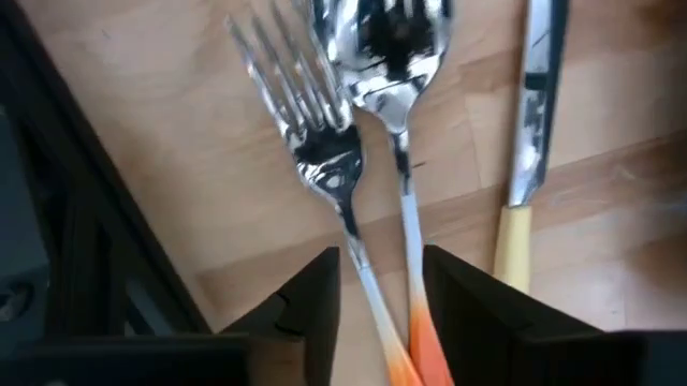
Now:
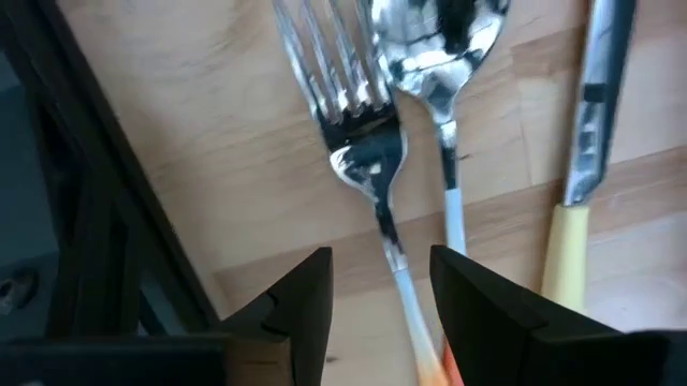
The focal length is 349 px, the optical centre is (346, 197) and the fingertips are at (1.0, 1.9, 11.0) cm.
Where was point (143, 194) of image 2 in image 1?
[125, 206]
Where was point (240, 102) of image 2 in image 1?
[214, 120]
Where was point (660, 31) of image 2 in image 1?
[589, 52]
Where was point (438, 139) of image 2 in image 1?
[393, 151]
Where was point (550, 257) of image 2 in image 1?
[499, 253]
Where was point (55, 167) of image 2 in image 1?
[41, 186]
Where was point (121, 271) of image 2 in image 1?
[109, 279]
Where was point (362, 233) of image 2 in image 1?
[329, 234]
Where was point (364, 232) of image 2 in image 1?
[331, 233]
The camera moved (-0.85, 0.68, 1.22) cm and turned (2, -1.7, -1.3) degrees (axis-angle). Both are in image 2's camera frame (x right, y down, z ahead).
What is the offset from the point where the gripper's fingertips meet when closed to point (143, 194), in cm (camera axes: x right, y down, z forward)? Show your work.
Same point in image 1: (125, 206)
Lens distortion: small
With the camera's turn undone = (125, 206) rotated by (-2, 1.7, 1.3) degrees = (139, 213)
Disparity in y = 213 - 194 = 19 px
Pixels from centre = 213 - 197 = 16 px
Depth = (focal length * move down - pixels from centre * move ahead) / disparity = (349 * 0.68 - 16 * 1.22) / 19 = (237.32 - 19.52) / 19 = 217.8 / 19 = 11.5 cm
Right of the camera = (x - centre x) * depth / focal length = (143 - 346) * 11.5 / 349 = -6.7 cm
Down from the camera = (y - centre y) * depth / focal length = (194 - 197) * 11.5 / 349 = -0.1 cm
From the fingertips = (right, down, depth) - fingertips = (-6.7, -0.1, 11.5) - (1.0, 1.9, 11.0) = (-7.7, -2.0, 0.5) cm
Between the fingers? no
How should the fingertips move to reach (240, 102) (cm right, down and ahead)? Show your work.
Same point in image 1: (214, 120)
Lens distortion: small
With the camera's turn undone = (214, 120) rotated by (-2, 1.7, 1.3) degrees = (228, 131)
Disparity in y = 131 - 102 = 29 px
Pixels from centre = 131 - 197 = -66 px
Depth = (focal length * move down - pixels from centre * move ahead) / disparity = (349 * 0.68 - (-66) * 1.22) / 29 = (237.32 - (-80.52)) / 29 = 317.84 / 29 = 11.0 cm
Right of the camera = (x - centre x) * depth / focal length = (240 - 346) * 11.0 / 349 = -3.3 cm
Down from the camera = (y - centre y) * depth / focal length = (102 - 197) * 11.0 / 349 = -3.0 cm
From the fingertips = (right, down, depth) - fingertips = (-3.3, -3.0, 11.0) - (1.0, 1.9, 11.0) = (-4.3, -4.9, 0.0) cm
Between the fingers? no
